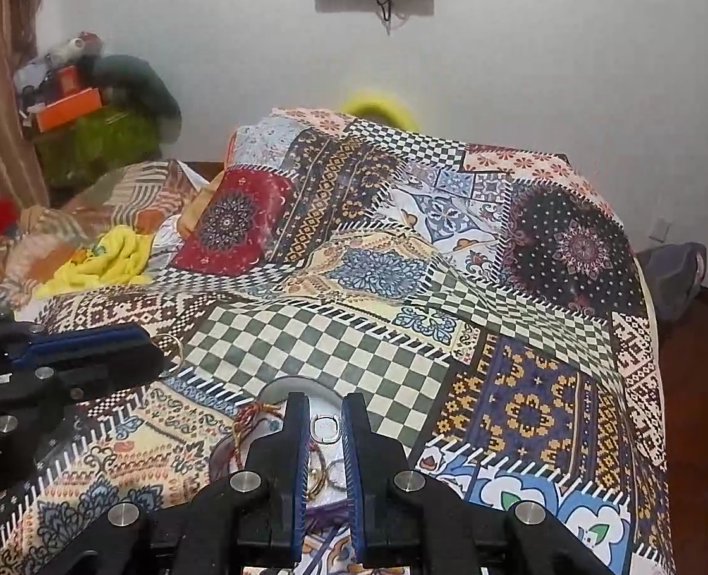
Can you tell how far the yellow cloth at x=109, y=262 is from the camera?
57.0cm.

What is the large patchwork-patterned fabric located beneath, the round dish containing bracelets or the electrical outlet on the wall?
The round dish

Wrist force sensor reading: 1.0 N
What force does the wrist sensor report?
The wrist sensor reports a force of 1.0 N.

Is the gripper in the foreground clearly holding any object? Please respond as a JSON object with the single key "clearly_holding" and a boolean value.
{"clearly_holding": false}

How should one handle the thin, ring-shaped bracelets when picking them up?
Grip the rim gently

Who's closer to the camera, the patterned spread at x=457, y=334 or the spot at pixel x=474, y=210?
The patterned spread at x=457, y=334.

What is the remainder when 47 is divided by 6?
The remainder when 47 is divided by 6 is 5.

